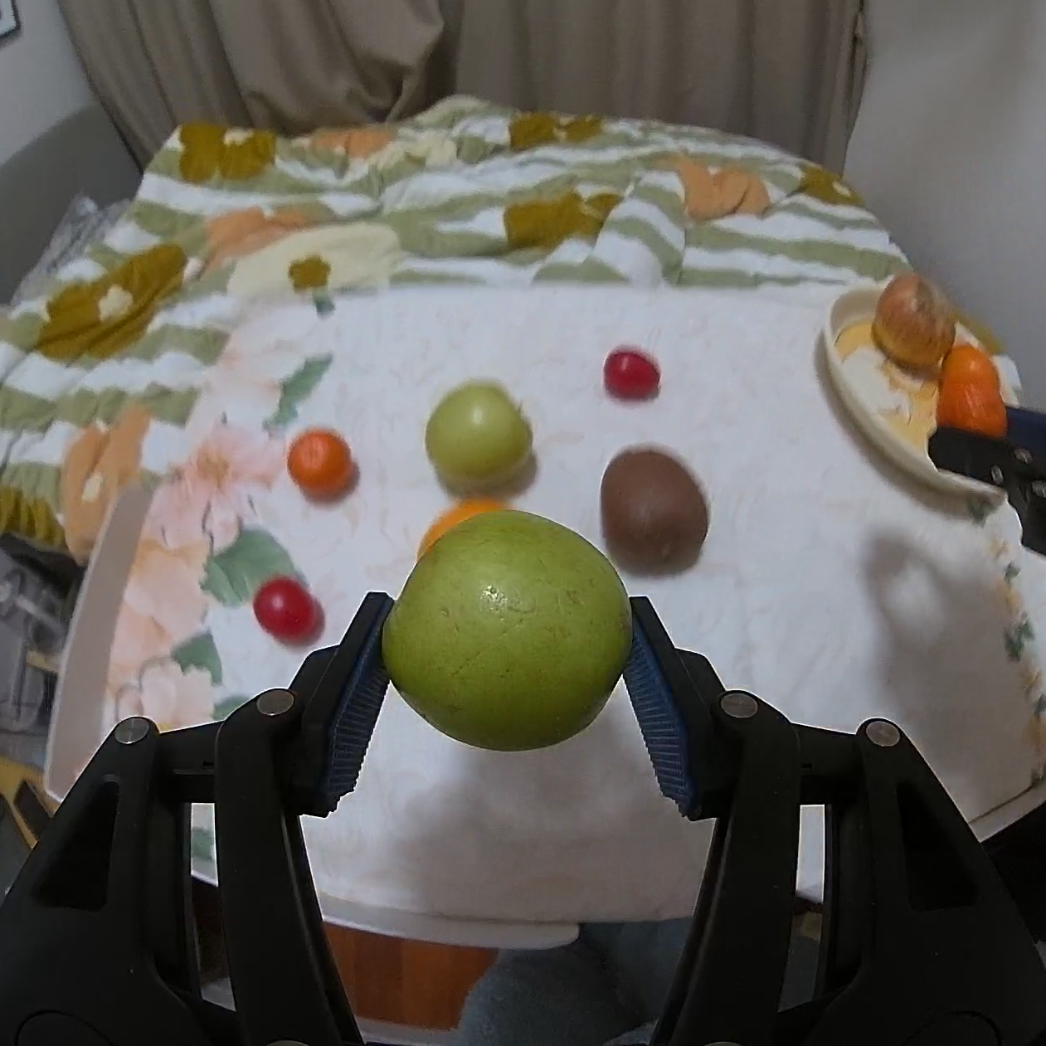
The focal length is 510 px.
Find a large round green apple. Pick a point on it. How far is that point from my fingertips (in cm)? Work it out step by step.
Where the fingertips would meet: at (508, 609), depth ≈ 13.1 cm
Large round green apple: at (510, 625), depth ≈ 8.4 cm
Ahead = object depth − fingertip depth = 8.4 − 13.1 = -4.7 cm
Right of the fingertips ≈ 0.0 cm
Down from the fingertips ≈ -1.0 cm
Total distance = √(ahead² + right² + down²) = √((-4.7)² + 0.0² + (-1.0)²) = 4.8 cm
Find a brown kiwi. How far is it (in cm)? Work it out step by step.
Pixel: (653, 504)
Edge pixels: (600, 510), (707, 510)
Apparent span = 707 − 600 = 107 px
True span ≈ 5.1 cm
Distance from the camera = focal length × true span ÷ apparent span = 510 × 5.1 ÷ 107 = 24.3 cm
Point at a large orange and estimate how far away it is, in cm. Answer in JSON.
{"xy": [321, 464], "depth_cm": 26.1}
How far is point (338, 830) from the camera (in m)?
0.18
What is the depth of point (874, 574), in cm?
23.2
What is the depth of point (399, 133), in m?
0.95
